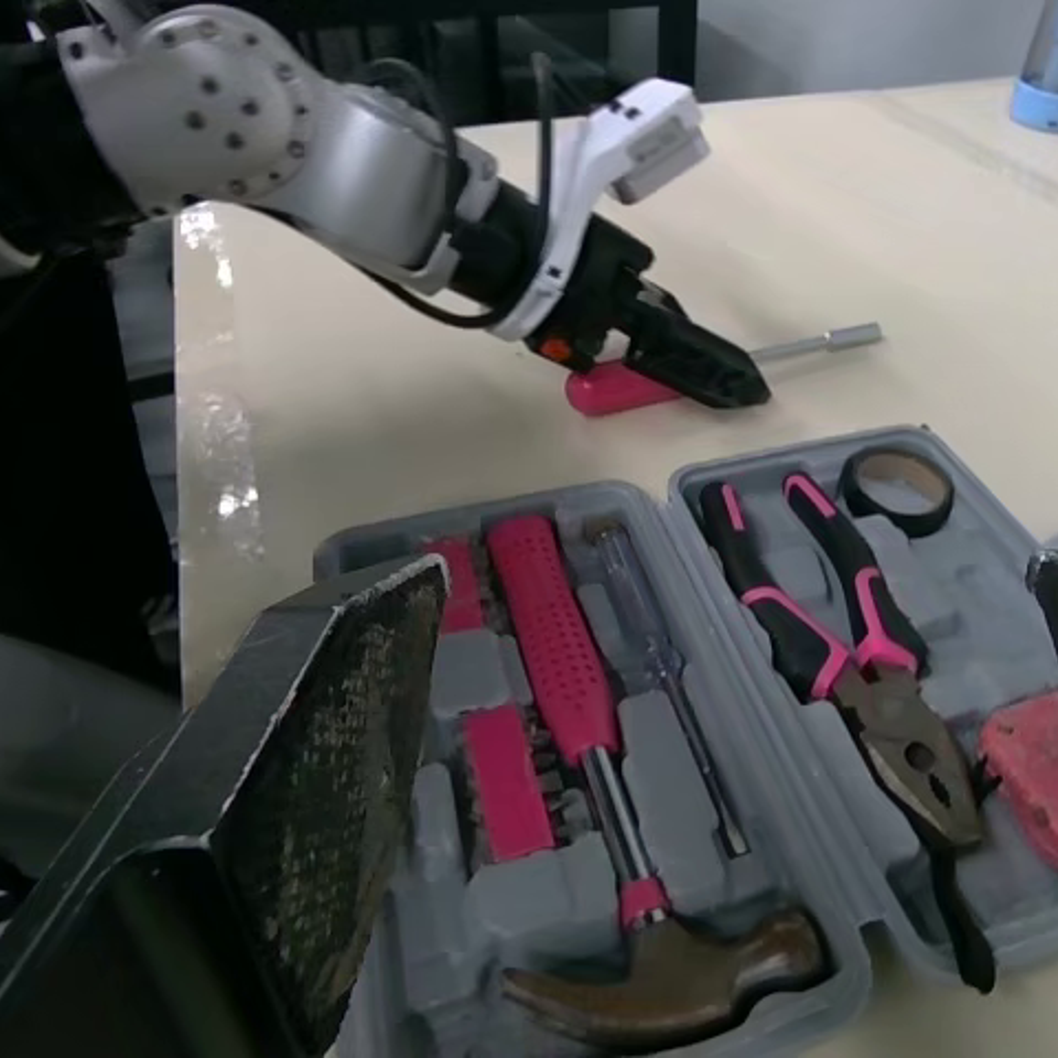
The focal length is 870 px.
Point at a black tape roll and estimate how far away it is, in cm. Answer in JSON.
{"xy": [873, 463], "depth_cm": 34.5}
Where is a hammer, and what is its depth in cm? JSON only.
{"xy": [688, 986], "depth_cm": 19.7}
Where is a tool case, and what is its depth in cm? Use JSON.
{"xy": [836, 854], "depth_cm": 22.2}
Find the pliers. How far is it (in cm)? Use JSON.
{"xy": [909, 748], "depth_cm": 24.8}
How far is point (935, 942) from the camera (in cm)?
21.1
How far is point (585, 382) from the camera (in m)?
0.382
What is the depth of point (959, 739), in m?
0.258
